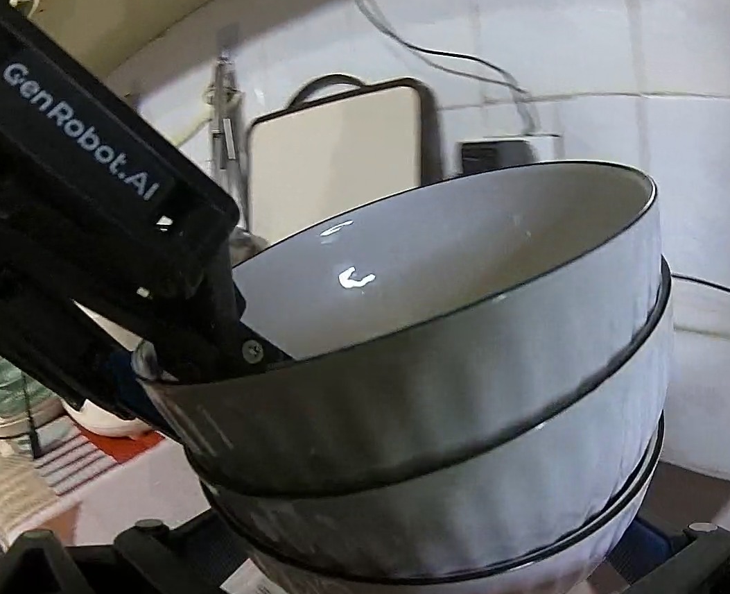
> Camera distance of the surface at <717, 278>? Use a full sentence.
The z-distance from the camera to the surface at <717, 278> is 35.8 cm.
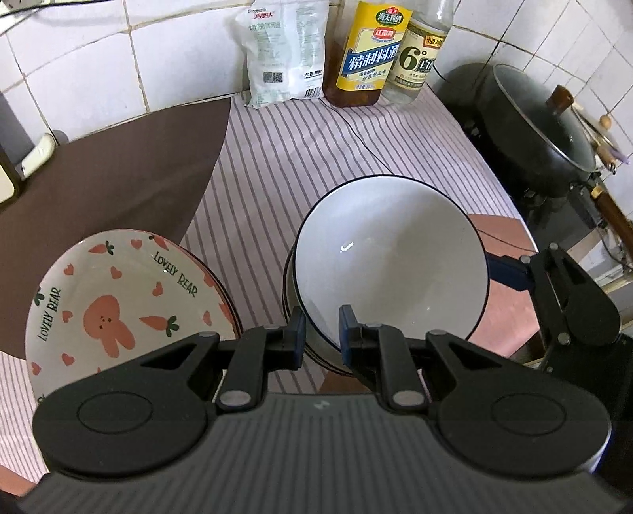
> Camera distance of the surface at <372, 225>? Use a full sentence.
The z-distance from the camera to the surface at <372, 225> is 19.7 cm.
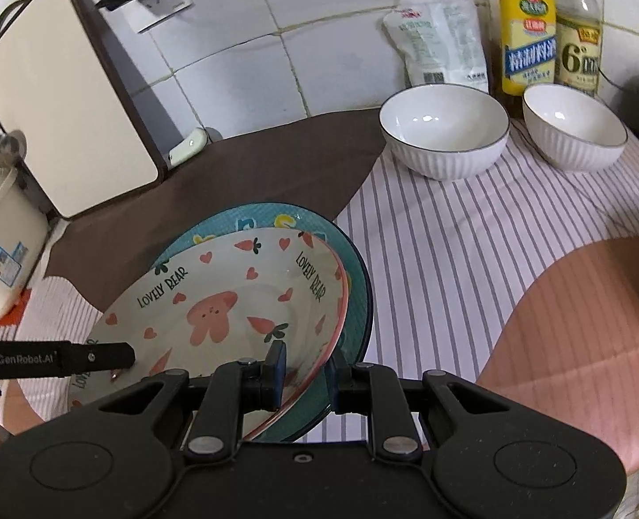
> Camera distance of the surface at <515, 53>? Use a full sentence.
The z-distance from the camera to the surface at <515, 53> is 25.9 cm.
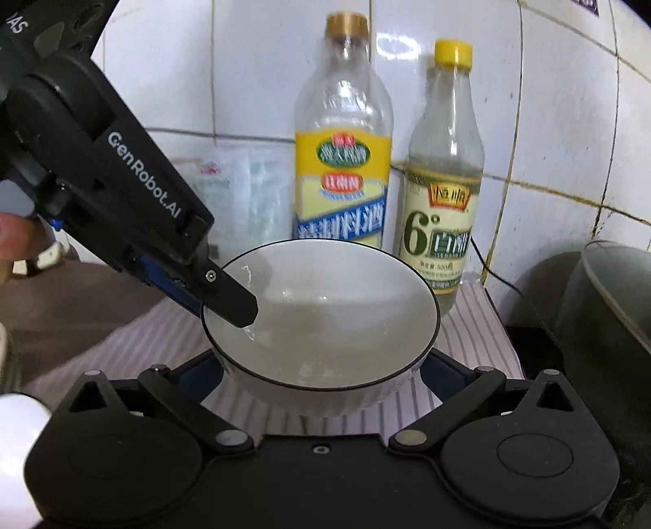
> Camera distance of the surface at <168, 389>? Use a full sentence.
The z-distance from the camera to the surface at <168, 389> is 7.4 cm.
